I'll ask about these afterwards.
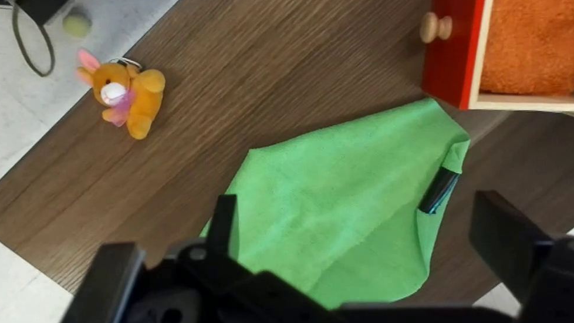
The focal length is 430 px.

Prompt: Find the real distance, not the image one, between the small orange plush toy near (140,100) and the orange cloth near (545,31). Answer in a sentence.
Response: The estimated distance from the orange cloth near (545,31) to the small orange plush toy near (140,100) is 33.0 cm.

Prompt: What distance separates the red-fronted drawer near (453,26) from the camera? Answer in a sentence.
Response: The red-fronted drawer near (453,26) lies at roughly 32.8 cm from the camera.

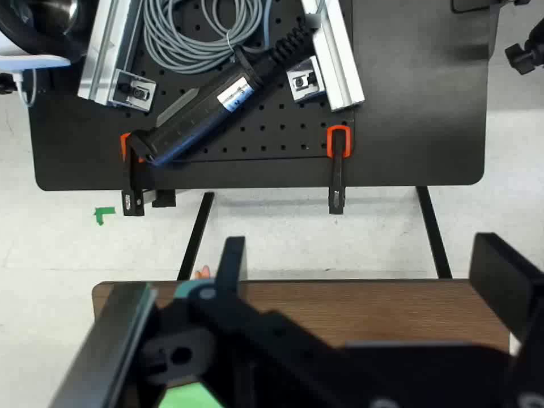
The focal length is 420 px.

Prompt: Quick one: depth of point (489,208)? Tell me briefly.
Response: The depth of point (489,208) is 128.0 cm.

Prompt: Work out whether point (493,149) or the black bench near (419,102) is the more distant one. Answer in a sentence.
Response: In terms of distance to the camera, between point (493,149) and the black bench near (419,102) the larger belongs to point (493,149).

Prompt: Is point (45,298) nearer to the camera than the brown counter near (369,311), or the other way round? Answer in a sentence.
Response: Comparing how far the brown counter near (369,311) and point (45,298) are from the camera, the nearer is the brown counter near (369,311).

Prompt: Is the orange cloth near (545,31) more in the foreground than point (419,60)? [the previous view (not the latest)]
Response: Yes.

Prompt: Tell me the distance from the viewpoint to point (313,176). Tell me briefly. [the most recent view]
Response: Point (313,176) lies at roughly 56.1 cm from the camera.

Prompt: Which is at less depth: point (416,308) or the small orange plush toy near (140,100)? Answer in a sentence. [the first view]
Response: In the comparison between point (416,308) and the small orange plush toy near (140,100), the closer to the camera is point (416,308).

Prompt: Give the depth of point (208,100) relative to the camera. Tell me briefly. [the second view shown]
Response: Looking through the camera, point (208,100) is about 51.8 cm away.

